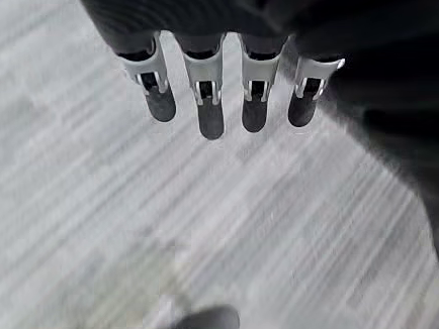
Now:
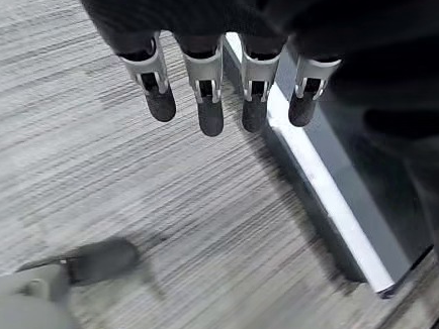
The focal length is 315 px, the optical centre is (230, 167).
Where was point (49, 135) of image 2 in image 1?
[227, 207]
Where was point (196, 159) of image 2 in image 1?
[345, 191]
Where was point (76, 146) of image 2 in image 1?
[250, 210]
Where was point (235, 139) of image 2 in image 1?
[369, 163]
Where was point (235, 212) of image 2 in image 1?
[394, 229]
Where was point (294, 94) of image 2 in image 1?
on the gripper
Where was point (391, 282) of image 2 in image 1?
out of view
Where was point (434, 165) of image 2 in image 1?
on the gripper
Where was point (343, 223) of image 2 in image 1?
out of view
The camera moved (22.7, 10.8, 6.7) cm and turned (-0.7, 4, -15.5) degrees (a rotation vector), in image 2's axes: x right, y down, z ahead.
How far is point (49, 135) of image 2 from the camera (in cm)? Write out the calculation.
Same point in image 1: (227, 207)
Lens distortion: small
With the camera's turn undone = (227, 207) rotated by (0.7, -4, 15.5) degrees = (195, 198)
Shift in x = 195 − 49 = 146 px
Pixels from centre = 195 − 230 = -35 px
Depth = (focal length × move right − pixels from centre × move ahead) ÷ shift = (315 × 22.7 − (-35) × 6.7) ÷ 146 = (7150.5 − (-234.5)) ÷ 146 = 7385 ÷ 146 = 50.6 cm
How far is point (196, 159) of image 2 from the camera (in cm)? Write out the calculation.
Same point in image 1: (345, 191)
Lens distortion: small
With the camera's turn undone = (345, 191) rotated by (0.7, -4, 15.5) degrees = (311, 213)
Shift in x = 311 − 196 = 115 px
Pixels from centre = 311 − 230 = 81 px
Depth = (focal length × move right − pixels from centre × move ahead) ÷ shift = (315 × 22.7 − 81 × 6.7) ÷ 115 = (7150.5 − 542.7) ÷ 115 = 6607.8 ÷ 115 = 57.5 cm
